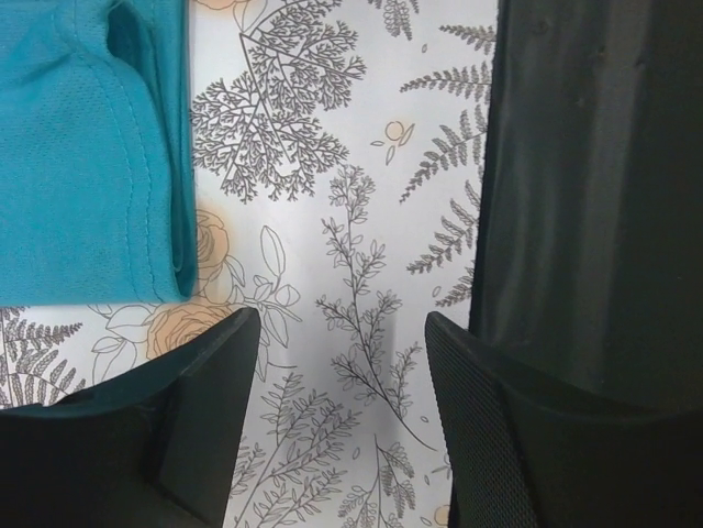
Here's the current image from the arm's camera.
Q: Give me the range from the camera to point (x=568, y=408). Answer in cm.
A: 6.8 cm
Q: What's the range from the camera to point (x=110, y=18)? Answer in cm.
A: 14.1 cm
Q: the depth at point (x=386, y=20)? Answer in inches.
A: 6.5 in
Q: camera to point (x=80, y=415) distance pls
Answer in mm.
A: 55 mm
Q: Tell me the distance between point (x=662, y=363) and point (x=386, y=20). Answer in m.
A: 0.198 m
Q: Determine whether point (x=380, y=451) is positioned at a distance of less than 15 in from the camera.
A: yes
